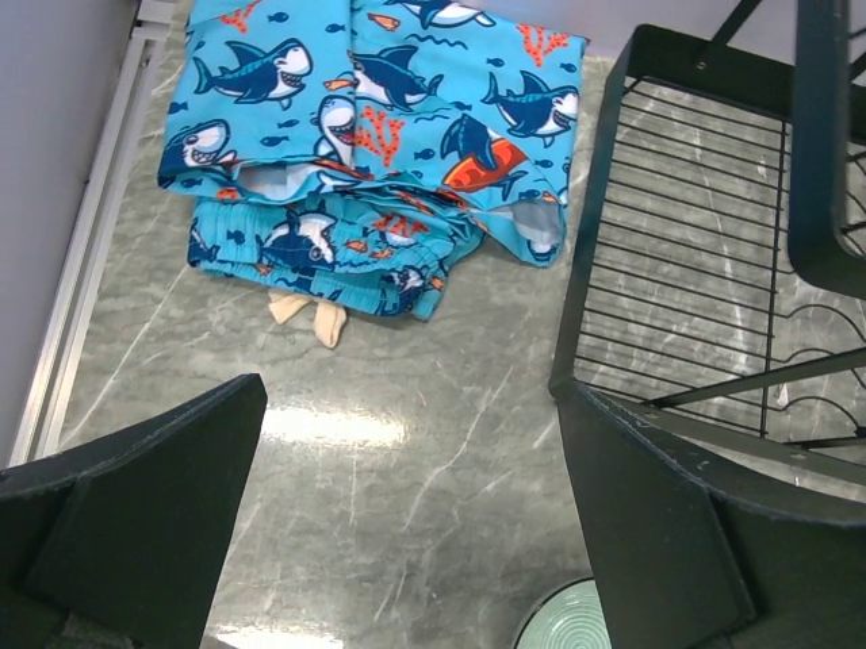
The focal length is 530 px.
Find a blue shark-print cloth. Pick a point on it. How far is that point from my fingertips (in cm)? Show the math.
Where the fingertips would meet: pixel (410, 391), depth: about 14.9 cm
Blue shark-print cloth: pixel (353, 141), depth: about 37.5 cm
Forward = object depth - fingertip depth = 37.5 - 14.9 = 22.6 cm
Right of the fingertips: about -4.9 cm
Down from the fingertips: about -15.0 cm
Straight-line distance = sqrt(forward^2 + right^2 + down^2) = sqrt(22.6^2 + (-4.9)^2 + (-15.0)^2) = 27.6 cm
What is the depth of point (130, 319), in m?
0.358
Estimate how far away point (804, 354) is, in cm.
40.4
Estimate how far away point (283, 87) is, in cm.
36.9
